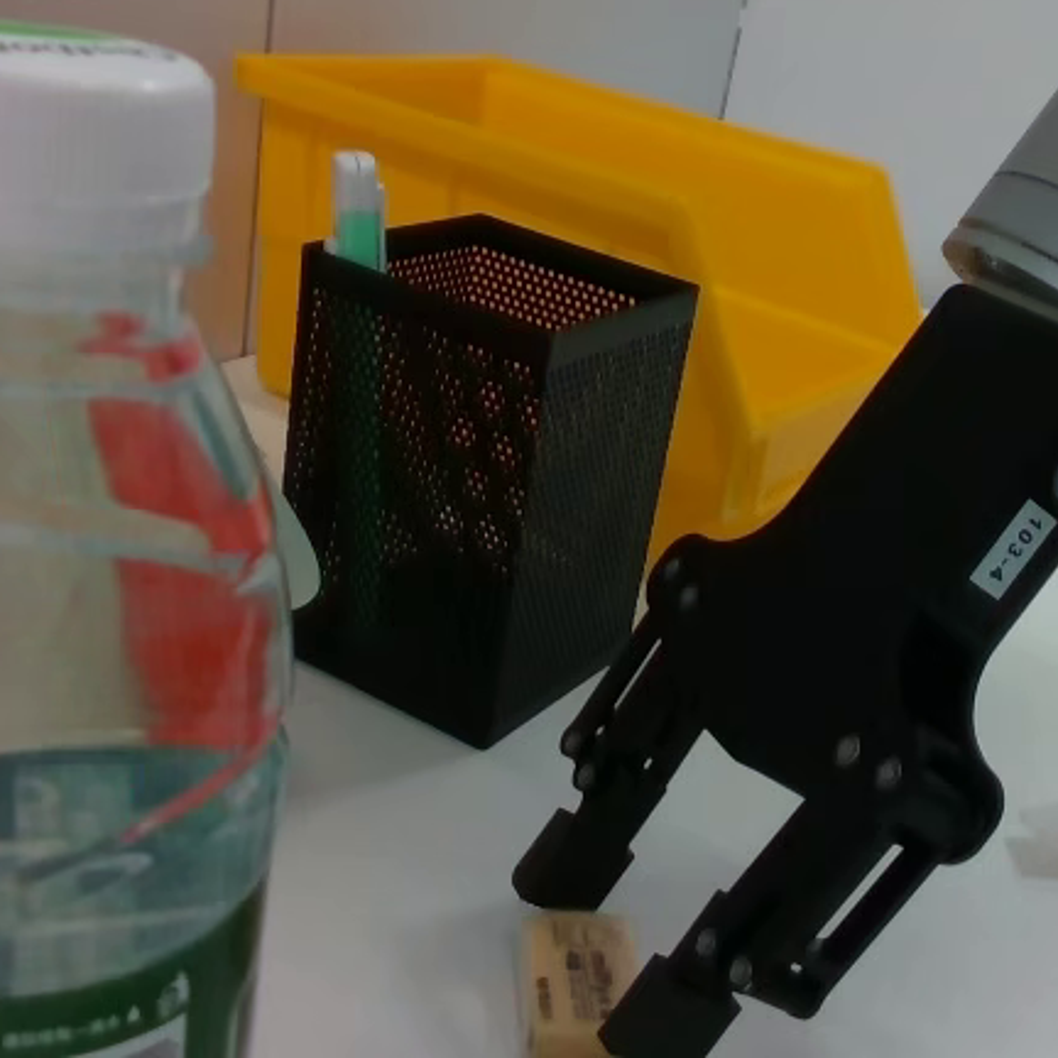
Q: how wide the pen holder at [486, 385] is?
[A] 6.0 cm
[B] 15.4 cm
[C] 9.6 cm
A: [C]
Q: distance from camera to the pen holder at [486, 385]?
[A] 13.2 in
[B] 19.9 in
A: [A]
